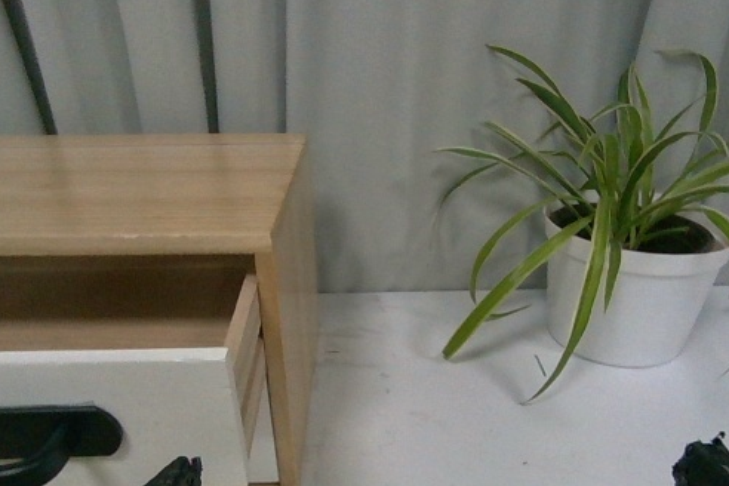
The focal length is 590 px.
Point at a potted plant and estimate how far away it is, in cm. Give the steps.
Position in the image: (627, 234)
Edge pixels: (635, 364), (642, 81)
Size in pixels = √((642 − 635)² + (364 − 81)²) = 283 px
True size ≈ 27.6 cm
Distance = focal length × true size ÷ size in pixels = 590 × 27.6 ÷ 283 = 57.5 cm
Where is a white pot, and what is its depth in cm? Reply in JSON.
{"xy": [660, 292], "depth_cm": 51.6}
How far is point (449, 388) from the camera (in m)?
0.548
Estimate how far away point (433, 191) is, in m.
0.637
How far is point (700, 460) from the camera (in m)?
0.095
